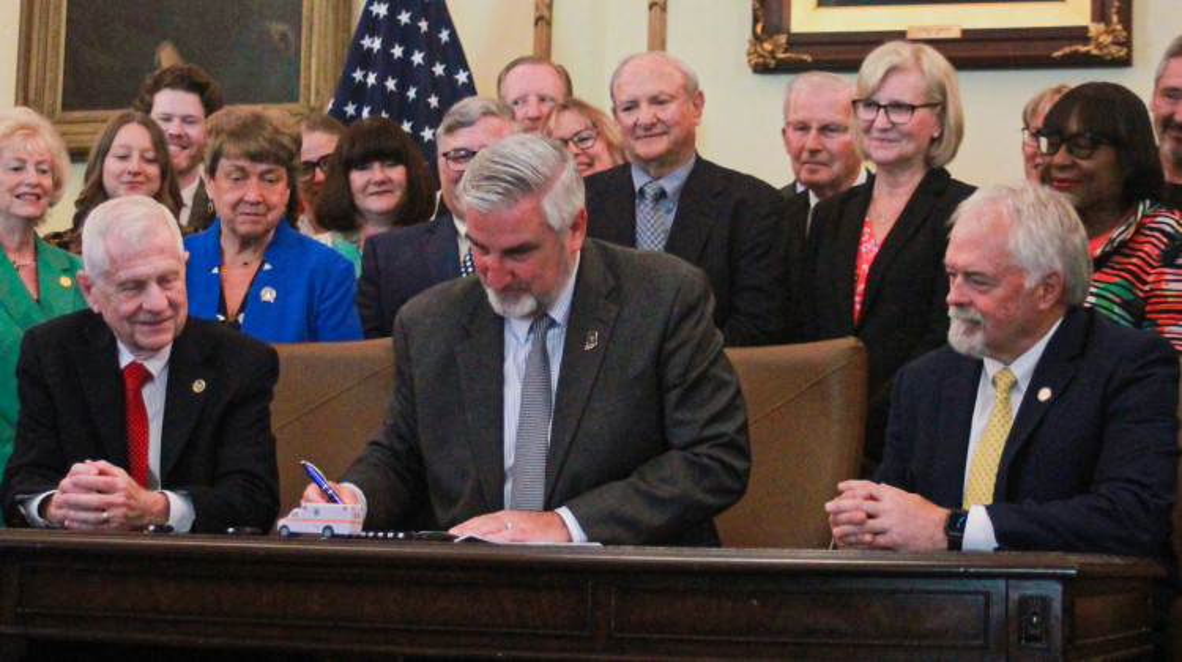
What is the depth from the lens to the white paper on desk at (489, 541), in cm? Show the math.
Edges: (452, 538), (603, 544)
True span parallel to the image plane ≈ 28.1 cm
Span in the image = √((603 − 452)² + (544 − 538)²) = 151 px
Focal length ≈ 1630 px
Depth = focal length × true span ÷ span in the image = 1630 × 28.1 ÷ 151 = 303.3 cm
